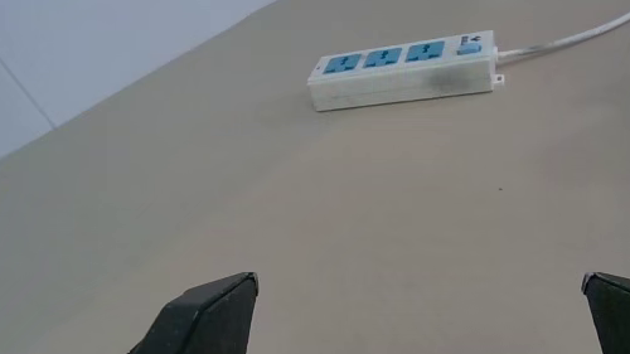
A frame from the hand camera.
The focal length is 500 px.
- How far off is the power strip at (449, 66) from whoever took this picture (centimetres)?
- Seen from the camera, the power strip at (449, 66) lies at a depth of 39.3 centimetres.
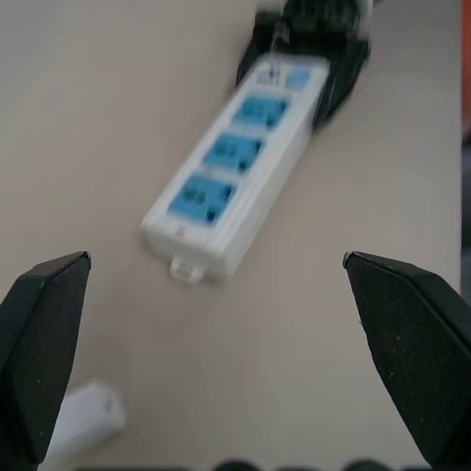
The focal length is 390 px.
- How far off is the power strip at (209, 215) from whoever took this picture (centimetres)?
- Seen from the camera, the power strip at (209, 215) lies at a depth of 22.0 centimetres.
